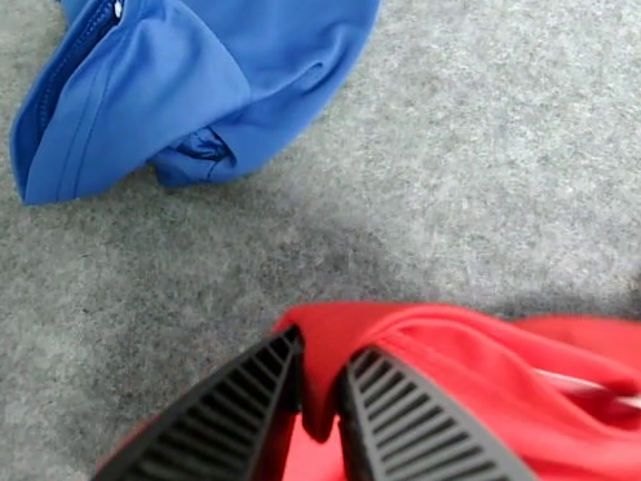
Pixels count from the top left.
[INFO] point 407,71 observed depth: 28.7 cm
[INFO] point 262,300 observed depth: 24.8 cm
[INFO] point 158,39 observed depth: 25.6 cm
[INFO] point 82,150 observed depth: 23.8 cm
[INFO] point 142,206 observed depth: 25.5 cm
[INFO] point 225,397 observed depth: 10.8 cm
